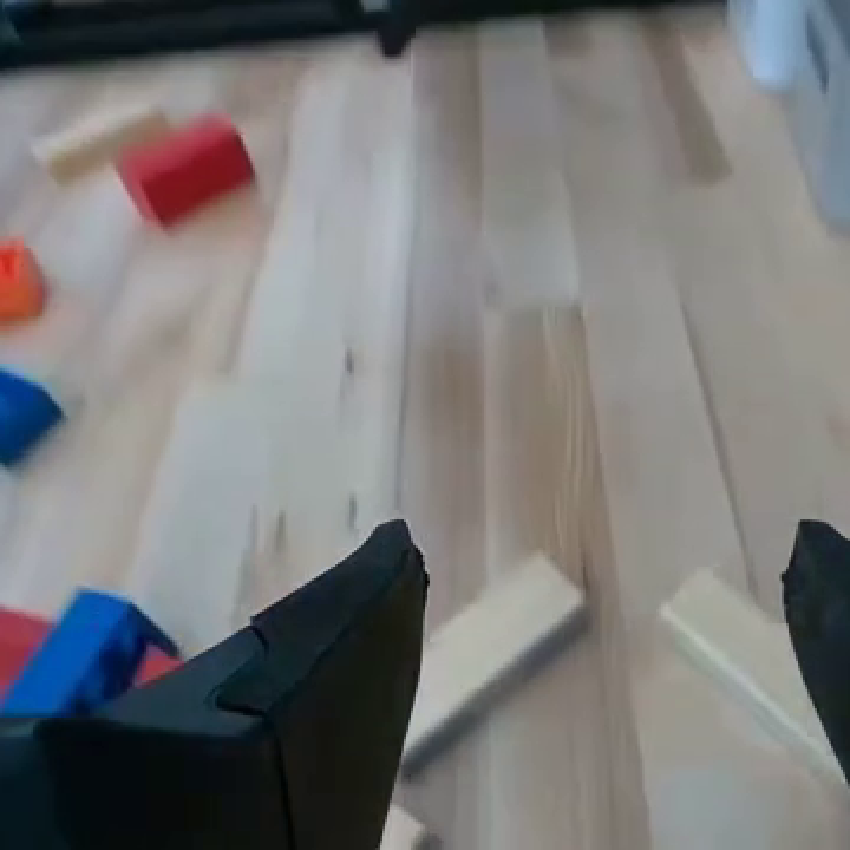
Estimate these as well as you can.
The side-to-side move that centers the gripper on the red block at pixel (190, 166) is 19.2 cm left.
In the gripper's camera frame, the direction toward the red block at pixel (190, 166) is up.
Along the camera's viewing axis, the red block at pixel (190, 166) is 40.2 cm out.
